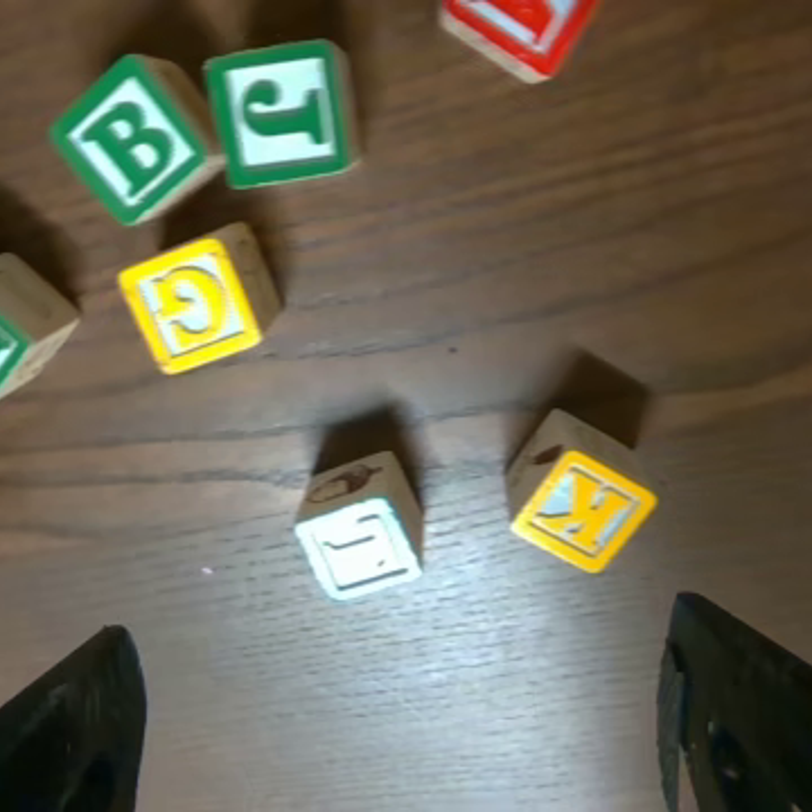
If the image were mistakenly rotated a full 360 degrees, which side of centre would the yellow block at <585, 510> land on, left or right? right
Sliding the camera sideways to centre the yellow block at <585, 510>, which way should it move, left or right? right
